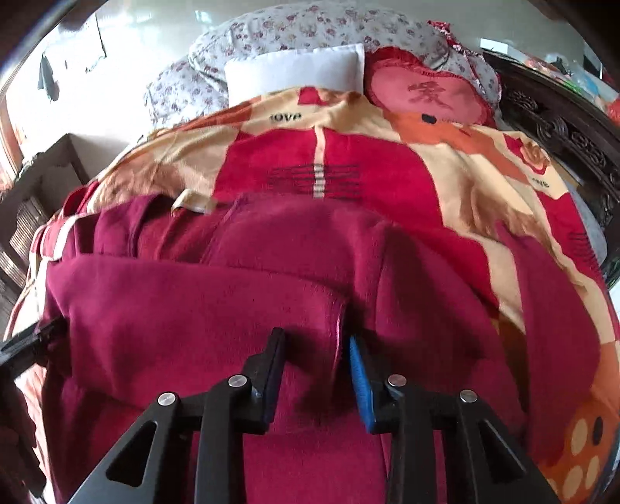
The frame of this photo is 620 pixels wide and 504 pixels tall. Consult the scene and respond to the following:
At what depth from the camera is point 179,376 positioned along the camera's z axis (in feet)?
0.387

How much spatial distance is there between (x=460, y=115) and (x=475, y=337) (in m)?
0.620

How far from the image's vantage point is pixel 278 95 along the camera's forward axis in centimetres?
33.6

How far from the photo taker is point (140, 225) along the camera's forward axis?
169 millimetres

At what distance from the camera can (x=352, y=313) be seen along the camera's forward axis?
0.368 feet

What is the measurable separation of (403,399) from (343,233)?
0.093m

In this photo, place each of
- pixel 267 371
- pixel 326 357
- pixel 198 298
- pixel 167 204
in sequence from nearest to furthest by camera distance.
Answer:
1. pixel 267 371
2. pixel 326 357
3. pixel 198 298
4. pixel 167 204

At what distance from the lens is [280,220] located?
141 millimetres

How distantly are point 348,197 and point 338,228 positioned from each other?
0.121 metres

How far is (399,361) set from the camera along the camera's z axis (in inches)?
3.95

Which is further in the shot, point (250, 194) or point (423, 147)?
point (423, 147)

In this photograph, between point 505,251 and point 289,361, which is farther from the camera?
point 505,251

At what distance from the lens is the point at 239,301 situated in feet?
0.399

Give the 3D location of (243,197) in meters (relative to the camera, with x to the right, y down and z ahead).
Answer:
(-0.052, -0.060, 0.171)

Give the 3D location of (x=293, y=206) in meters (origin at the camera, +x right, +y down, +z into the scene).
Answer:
(-0.012, -0.044, 0.148)

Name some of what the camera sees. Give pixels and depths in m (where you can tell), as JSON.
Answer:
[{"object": "white cushion", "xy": [298, 72], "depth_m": 0.445}, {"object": "loose sleeve", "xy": [550, 309]}, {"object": "red cushion", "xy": [430, 92], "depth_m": 0.446}]

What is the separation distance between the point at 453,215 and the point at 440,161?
0.091m

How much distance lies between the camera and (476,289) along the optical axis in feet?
0.443
